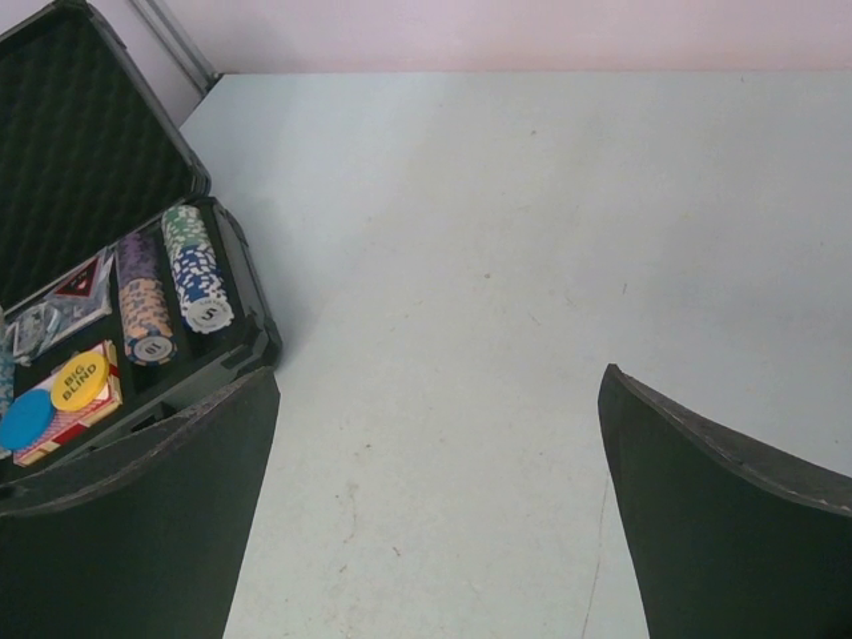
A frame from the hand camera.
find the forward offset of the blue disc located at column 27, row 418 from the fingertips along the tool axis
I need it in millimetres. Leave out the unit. 139
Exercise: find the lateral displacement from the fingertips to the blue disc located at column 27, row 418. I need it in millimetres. left 322
